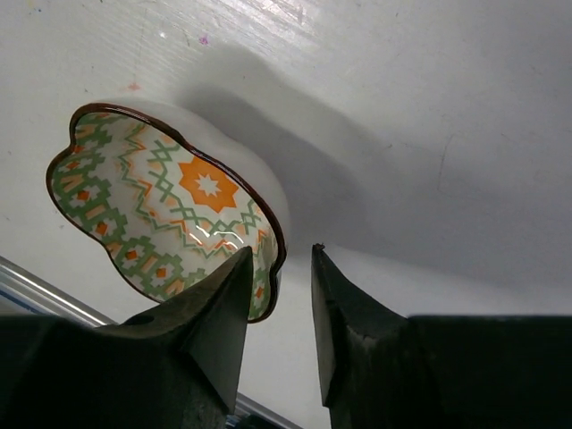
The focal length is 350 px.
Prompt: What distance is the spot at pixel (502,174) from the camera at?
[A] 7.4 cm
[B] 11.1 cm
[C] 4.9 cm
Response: B

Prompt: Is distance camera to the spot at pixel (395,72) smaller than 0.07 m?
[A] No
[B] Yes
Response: A

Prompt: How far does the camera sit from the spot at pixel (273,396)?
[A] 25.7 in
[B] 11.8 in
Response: B

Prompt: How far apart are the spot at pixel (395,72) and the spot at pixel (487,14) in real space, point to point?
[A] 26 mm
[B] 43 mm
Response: A

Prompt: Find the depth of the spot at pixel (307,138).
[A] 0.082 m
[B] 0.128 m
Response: B

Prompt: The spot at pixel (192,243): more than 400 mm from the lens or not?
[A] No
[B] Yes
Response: A

